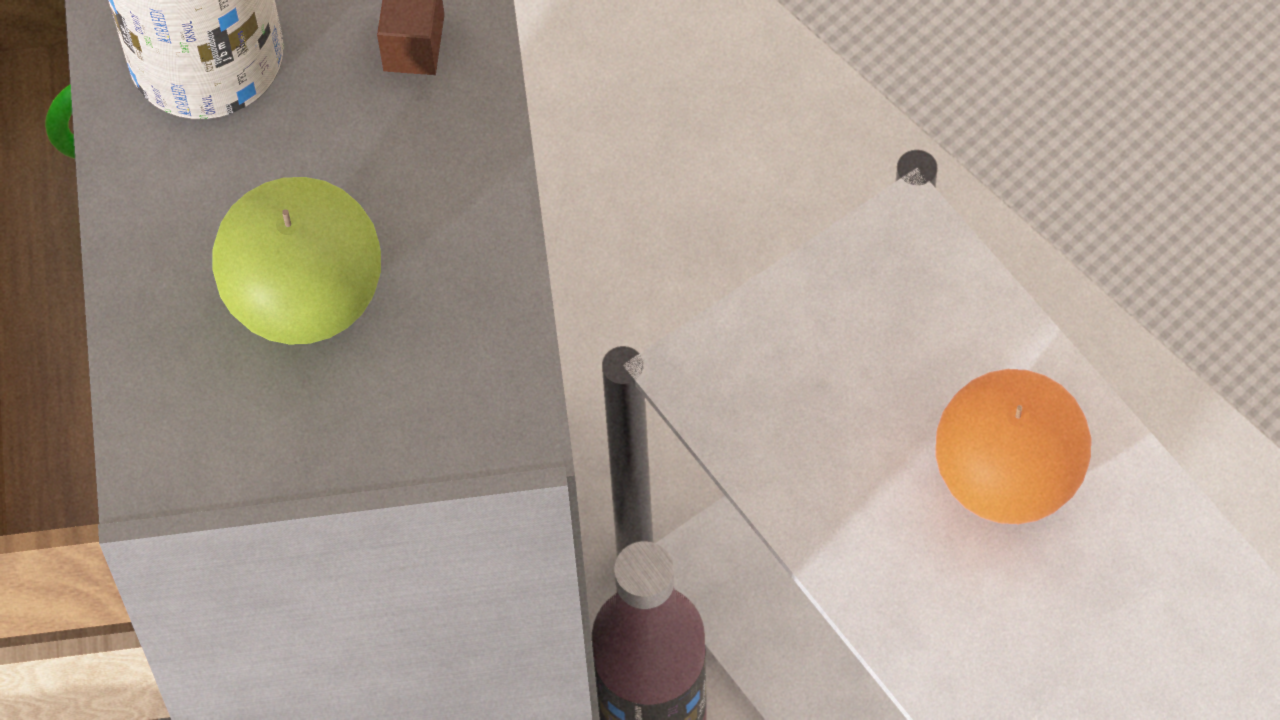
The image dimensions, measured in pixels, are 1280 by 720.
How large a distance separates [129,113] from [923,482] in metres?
0.49

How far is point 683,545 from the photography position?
207.4 cm

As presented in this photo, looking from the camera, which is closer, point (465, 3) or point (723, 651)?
point (465, 3)

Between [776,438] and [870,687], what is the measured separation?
263mm

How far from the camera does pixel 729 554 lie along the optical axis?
207.1cm

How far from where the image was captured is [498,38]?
5.032 ft

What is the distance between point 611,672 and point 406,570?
41.4 cm

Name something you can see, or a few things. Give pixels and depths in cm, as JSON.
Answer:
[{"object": "block", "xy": [410, 35], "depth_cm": 149.9}]

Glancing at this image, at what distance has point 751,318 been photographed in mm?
1852

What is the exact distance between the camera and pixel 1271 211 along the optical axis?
2.88 metres

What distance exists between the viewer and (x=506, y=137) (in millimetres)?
1513

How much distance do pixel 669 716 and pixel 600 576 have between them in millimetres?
155

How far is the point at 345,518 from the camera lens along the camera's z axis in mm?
1444

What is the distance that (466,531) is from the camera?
1471 millimetres

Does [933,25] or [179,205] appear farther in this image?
[933,25]

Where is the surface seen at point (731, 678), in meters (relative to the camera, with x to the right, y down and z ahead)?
(0.052, 0.180, 2.040)

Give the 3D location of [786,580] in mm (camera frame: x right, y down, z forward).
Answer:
(84, 126, 2063)

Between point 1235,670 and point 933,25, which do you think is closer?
point 1235,670
